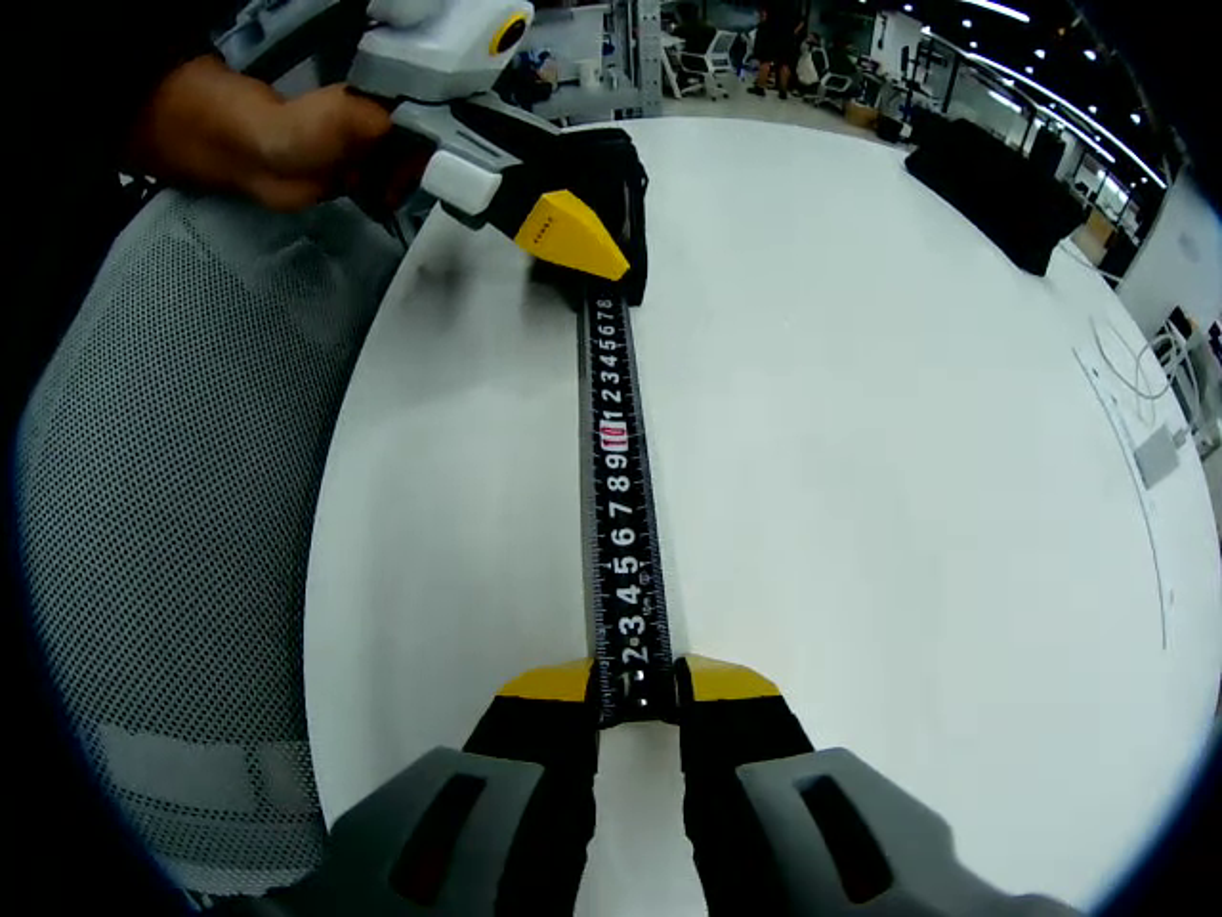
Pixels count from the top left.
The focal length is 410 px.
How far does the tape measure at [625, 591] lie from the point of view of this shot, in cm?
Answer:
12.2 cm
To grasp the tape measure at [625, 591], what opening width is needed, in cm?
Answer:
2.3 cm
